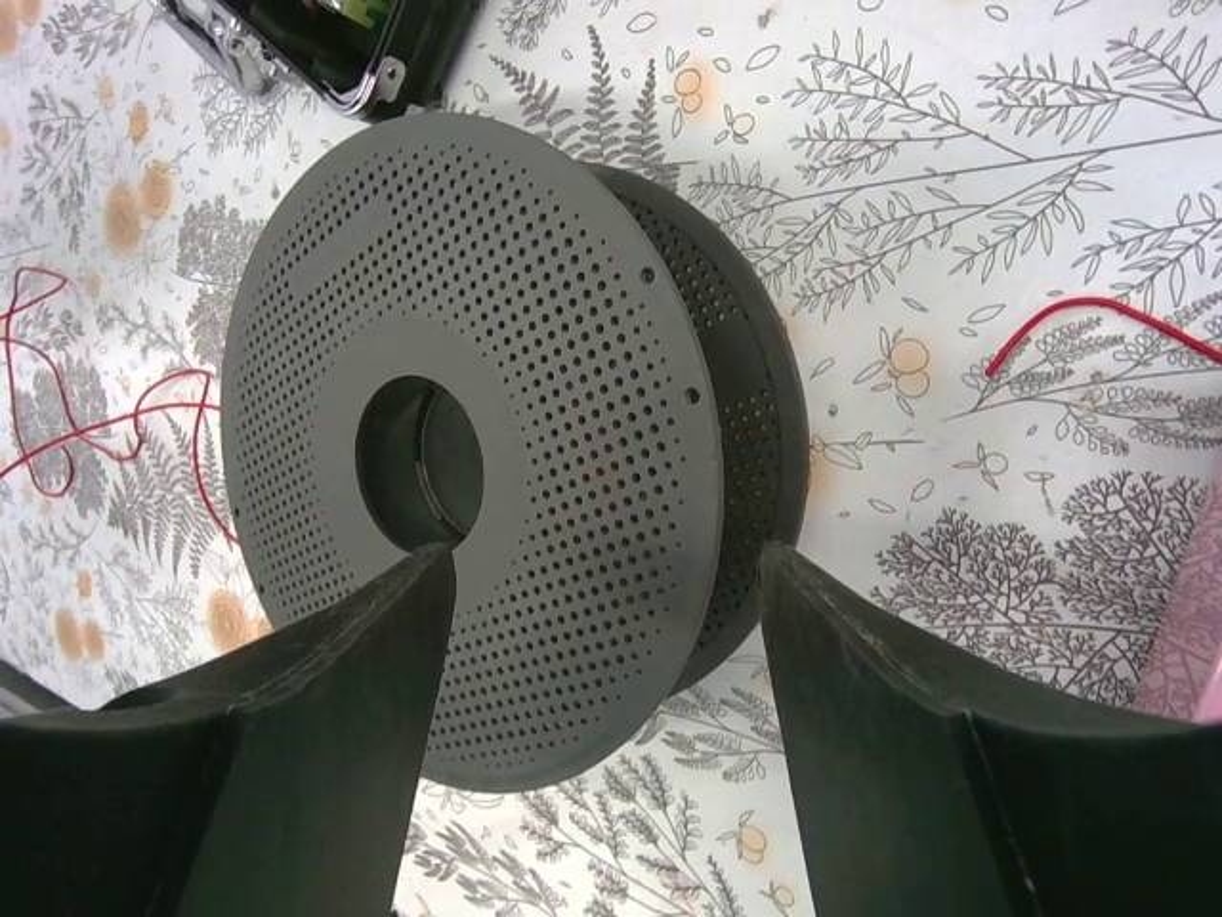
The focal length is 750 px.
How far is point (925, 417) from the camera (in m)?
0.207
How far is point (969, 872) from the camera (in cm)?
6.5
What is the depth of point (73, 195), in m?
0.450
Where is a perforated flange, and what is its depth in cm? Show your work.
Pixel: (447, 253)
Opposite edges: (390, 122), (554, 780)
Span in the image = √((554 - 390)² + (780 - 122)²) = 678 px
Actual span ≈ 19.0 cm
Distance from the camera = focal length · actual span / span in the image = 750 · 19.0 / 678 = 21.0 cm
